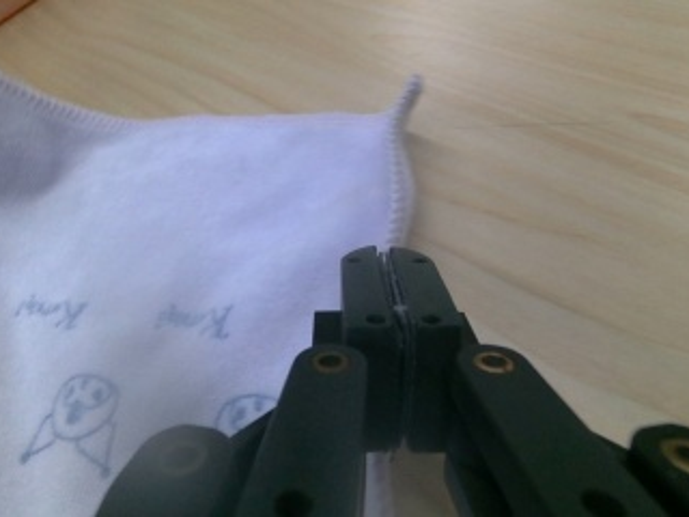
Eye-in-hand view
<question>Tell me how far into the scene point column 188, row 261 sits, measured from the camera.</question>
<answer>Roughly 13.3 centimetres.</answer>
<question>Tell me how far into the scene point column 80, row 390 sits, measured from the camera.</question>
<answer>Roughly 10.7 centimetres.</answer>
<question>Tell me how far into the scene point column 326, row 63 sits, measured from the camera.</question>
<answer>Roughly 18.5 centimetres.</answer>
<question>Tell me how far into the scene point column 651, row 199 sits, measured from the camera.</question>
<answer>Roughly 12.7 centimetres.</answer>
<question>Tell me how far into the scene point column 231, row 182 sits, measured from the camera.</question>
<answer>Roughly 15.4 centimetres.</answer>
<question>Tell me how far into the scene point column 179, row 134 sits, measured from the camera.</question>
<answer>Roughly 17.2 centimetres.</answer>
